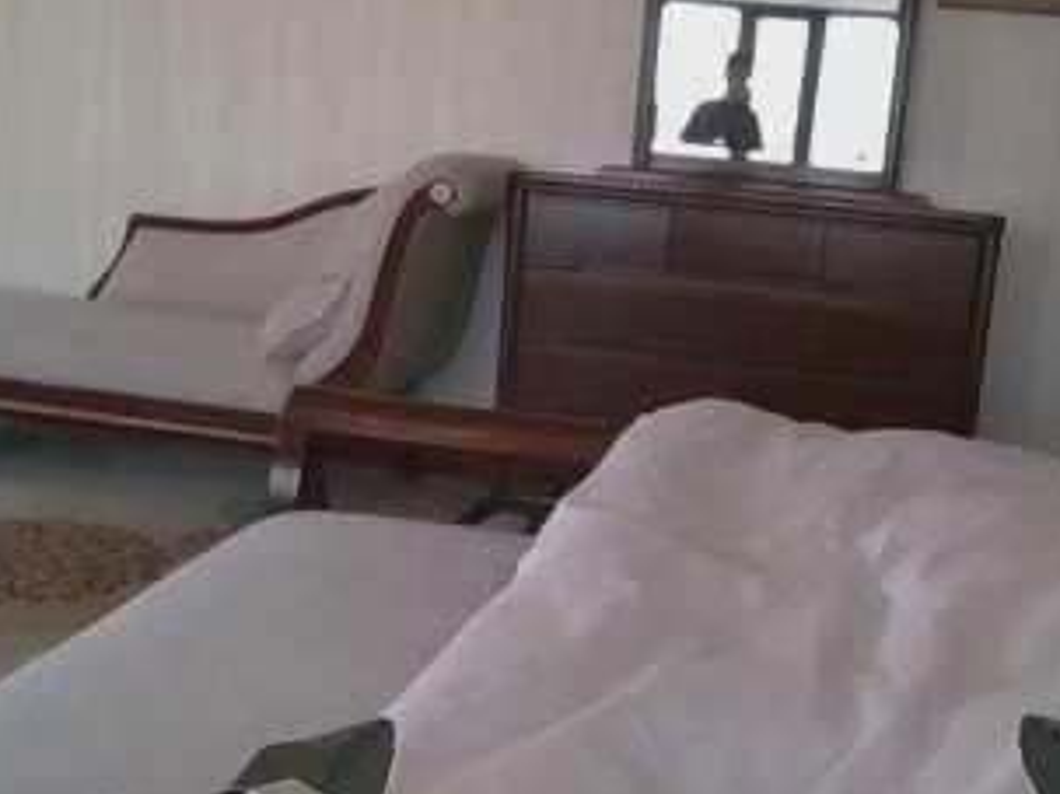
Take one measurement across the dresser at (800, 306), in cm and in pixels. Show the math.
Actual size ≈ 112.4 cm
Edge pixels: (503, 289), (989, 317)
Size in the image = sqrt((989 - 503)^2 + (317 - 289)^2) = 487 px
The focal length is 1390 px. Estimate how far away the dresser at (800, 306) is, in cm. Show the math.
Distance = focal length * actual size / size in the image = 1390 * 112.4 / 487 = 320.8 cm
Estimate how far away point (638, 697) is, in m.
0.81
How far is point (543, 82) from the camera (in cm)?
361.9
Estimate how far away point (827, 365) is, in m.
3.19
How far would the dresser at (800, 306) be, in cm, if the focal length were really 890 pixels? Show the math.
Distance = focal length * actual size / size in the image = 890 * 112.4 / 487 = 205.4 cm
